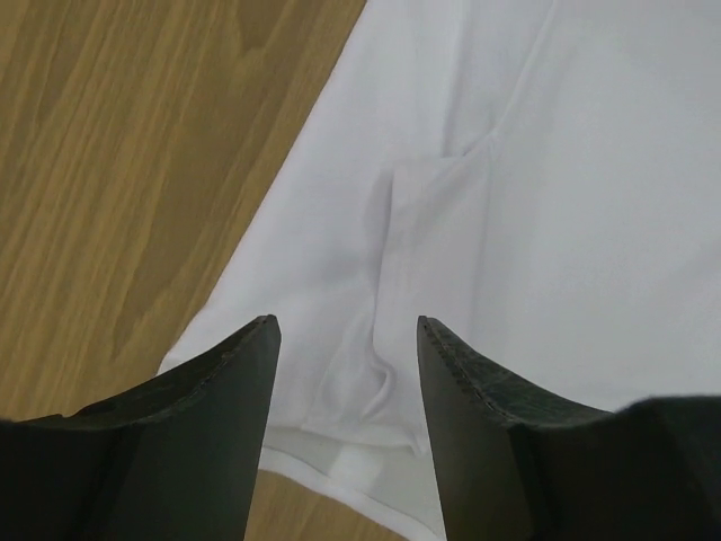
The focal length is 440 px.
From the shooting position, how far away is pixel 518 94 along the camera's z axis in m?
0.238

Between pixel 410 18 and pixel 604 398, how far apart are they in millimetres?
235

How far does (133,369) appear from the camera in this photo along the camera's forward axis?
25.3 centimetres

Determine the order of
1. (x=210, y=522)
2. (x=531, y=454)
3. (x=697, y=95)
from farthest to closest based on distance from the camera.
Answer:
(x=697, y=95)
(x=210, y=522)
(x=531, y=454)

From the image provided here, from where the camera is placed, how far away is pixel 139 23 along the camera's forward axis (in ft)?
0.809

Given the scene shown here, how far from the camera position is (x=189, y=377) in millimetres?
92

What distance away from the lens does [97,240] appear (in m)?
0.252

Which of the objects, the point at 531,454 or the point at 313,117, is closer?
the point at 531,454

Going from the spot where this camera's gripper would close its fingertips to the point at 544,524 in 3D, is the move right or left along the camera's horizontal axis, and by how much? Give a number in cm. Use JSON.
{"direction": "right", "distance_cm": 2.9}

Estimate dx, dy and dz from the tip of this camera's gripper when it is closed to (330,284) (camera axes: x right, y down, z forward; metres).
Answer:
(-0.013, -0.012, 0.097)

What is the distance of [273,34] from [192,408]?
230mm

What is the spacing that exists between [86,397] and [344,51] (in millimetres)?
247

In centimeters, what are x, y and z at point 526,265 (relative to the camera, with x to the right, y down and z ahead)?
(8.9, -0.6, 24.1)

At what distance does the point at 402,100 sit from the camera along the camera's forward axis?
24.1 cm

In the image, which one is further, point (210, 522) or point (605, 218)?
point (605, 218)

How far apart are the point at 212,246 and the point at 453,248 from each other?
135mm

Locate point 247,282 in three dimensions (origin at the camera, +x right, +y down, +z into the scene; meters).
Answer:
(-0.066, 0.003, 0.249)

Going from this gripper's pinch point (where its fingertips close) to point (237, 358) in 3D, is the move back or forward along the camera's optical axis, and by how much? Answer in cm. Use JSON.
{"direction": "back", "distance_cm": 4.4}

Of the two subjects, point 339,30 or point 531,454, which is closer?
point 531,454

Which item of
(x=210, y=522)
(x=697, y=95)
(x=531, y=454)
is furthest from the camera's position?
(x=697, y=95)

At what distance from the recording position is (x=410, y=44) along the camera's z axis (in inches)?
9.43

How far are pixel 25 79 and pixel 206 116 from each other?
10.8 centimetres

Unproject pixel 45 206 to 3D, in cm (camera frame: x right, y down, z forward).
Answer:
(-18.4, -4.1, 25.2)

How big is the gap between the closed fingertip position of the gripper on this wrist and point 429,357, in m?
0.035

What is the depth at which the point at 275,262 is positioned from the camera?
0.813 ft

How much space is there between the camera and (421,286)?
24.4 cm

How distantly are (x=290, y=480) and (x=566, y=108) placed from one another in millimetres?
258
